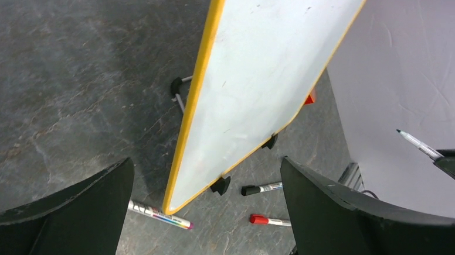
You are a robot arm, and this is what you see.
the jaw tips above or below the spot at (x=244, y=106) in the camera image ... below
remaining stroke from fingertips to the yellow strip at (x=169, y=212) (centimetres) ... 3.0
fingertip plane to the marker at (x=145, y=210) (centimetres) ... 3.3
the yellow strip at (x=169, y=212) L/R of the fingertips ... left
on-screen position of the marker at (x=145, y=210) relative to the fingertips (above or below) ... below
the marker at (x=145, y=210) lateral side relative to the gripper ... left
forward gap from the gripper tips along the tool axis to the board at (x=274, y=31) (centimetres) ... 11.4
